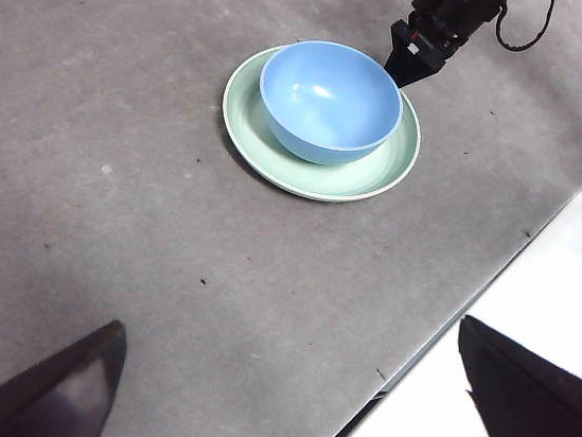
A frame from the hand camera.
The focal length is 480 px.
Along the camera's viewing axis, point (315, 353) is 14.8 inches out.
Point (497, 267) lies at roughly 17.7 inches from the camera.
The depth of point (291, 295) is 15.6 inches.
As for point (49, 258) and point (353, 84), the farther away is point (353, 84).
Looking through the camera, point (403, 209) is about 18.3 inches away.
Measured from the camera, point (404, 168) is 18.1 inches away.
